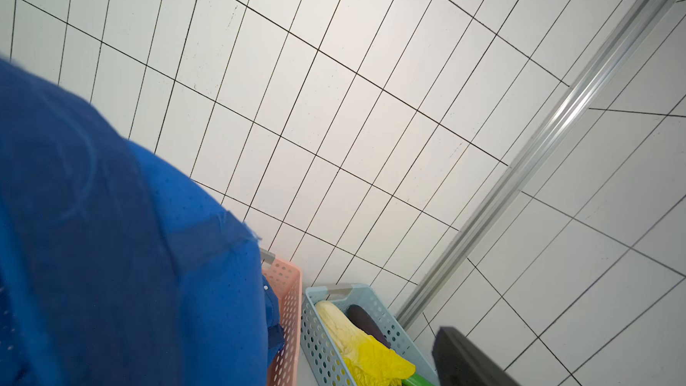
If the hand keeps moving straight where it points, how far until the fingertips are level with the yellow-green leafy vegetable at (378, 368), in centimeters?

around 19.0 centimeters

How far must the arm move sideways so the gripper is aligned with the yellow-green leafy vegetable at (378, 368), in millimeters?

right by 107 millimeters

